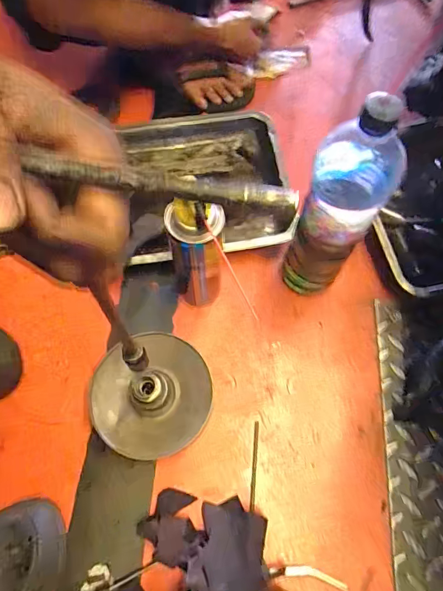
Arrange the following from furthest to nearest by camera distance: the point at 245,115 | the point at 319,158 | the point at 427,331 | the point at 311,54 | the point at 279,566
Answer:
1. the point at 311,54
2. the point at 245,115
3. the point at 427,331
4. the point at 279,566
5. the point at 319,158

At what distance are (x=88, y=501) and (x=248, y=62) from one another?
76.6 cm

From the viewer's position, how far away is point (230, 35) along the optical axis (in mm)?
660

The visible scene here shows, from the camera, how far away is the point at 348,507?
1.556 ft

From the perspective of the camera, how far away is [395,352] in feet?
1.790

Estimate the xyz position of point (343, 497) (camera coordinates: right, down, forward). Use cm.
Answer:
(15.4, 25.6, 47.9)

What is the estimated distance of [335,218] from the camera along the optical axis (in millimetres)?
379

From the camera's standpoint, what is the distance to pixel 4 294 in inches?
22.95

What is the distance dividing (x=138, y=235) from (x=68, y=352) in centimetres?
20.2

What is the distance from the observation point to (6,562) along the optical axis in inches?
16.32

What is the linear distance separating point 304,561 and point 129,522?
0.708 feet

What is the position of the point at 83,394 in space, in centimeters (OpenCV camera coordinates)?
(-18.9, 13.6, 51.8)

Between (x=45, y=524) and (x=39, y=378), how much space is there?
0.181 m

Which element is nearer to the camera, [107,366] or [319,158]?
[319,158]

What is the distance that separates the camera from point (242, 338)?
21.74 inches

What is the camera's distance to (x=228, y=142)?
0.667 m

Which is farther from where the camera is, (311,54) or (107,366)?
(311,54)

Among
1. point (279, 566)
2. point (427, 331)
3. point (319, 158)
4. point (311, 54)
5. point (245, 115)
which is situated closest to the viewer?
point (319, 158)

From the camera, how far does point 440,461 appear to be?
0.483 metres

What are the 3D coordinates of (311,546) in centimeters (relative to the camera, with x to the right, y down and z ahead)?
(10.9, 30.4, 45.8)

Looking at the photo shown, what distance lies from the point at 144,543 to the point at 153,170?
0.563m

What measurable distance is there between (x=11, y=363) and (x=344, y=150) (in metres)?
0.508

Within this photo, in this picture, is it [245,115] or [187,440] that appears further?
[245,115]
